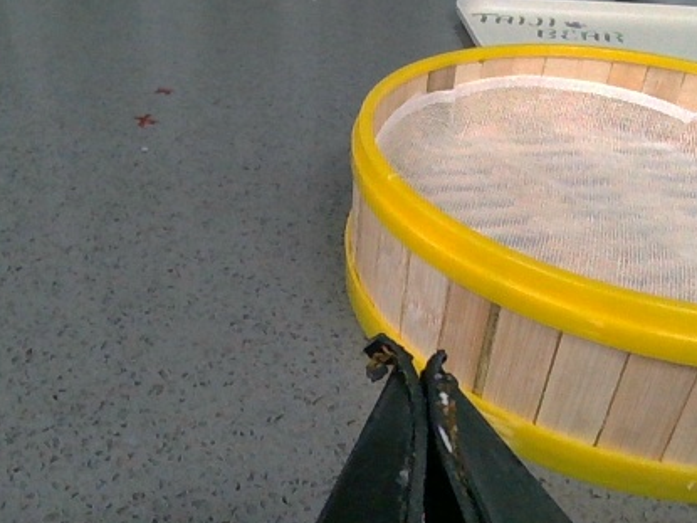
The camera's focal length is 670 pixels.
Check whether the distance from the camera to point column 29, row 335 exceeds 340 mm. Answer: no
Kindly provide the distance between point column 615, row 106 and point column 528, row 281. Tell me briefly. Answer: Looks like 204 mm.
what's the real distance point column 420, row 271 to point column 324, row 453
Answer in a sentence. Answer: It comes to 62 mm.
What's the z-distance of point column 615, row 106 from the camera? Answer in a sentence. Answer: The depth is 339 mm.
